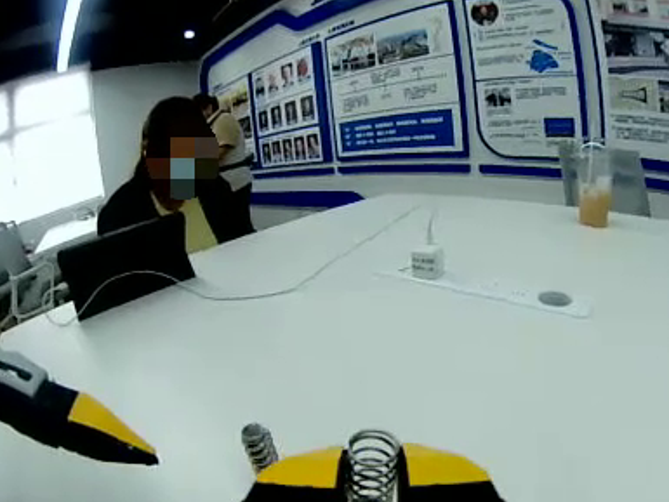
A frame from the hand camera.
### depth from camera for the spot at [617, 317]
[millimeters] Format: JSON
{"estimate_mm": 292}

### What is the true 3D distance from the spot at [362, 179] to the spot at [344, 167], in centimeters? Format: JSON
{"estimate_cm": 20.0}

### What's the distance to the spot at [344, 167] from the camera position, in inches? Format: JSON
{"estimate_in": 117.1}

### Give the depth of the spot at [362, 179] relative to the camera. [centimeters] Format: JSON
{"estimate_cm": 289.1}

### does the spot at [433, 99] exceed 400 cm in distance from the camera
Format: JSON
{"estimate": false}

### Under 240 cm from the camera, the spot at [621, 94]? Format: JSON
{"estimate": true}

